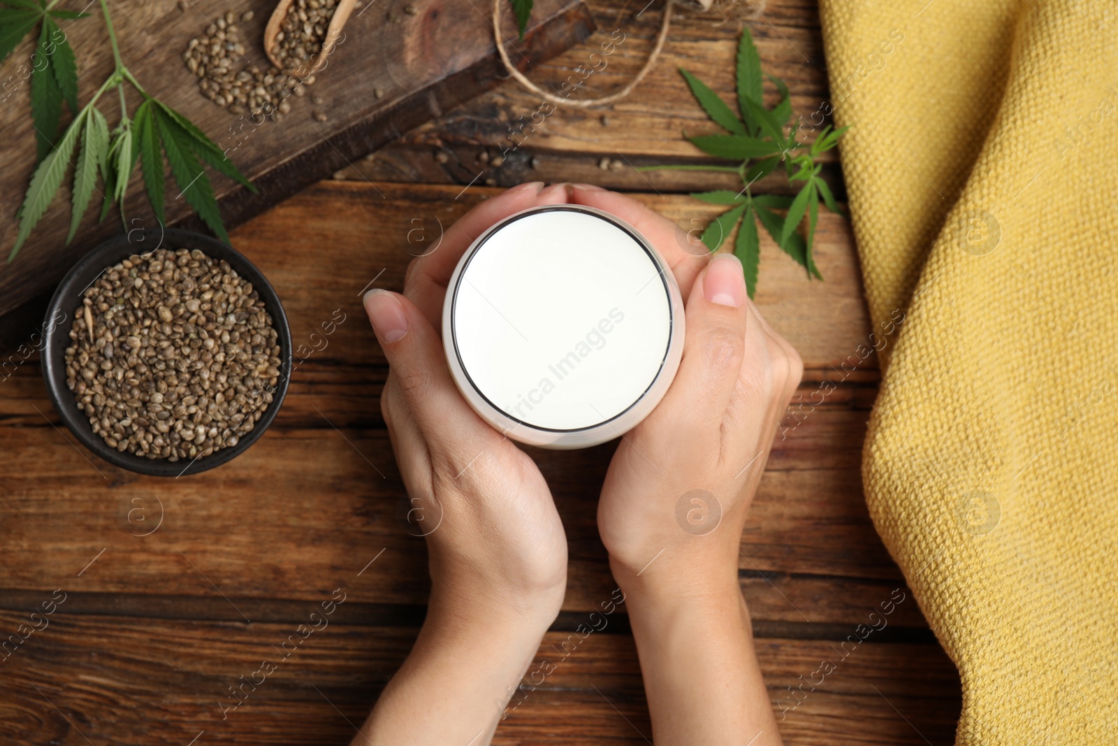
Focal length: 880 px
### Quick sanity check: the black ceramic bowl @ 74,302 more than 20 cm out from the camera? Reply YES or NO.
YES

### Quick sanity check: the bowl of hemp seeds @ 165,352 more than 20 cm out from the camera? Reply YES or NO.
YES

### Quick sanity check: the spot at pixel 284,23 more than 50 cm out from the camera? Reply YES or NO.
NO

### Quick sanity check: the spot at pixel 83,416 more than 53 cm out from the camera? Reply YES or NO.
NO

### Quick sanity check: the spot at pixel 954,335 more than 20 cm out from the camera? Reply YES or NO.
YES

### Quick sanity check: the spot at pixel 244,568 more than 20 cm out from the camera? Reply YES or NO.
YES

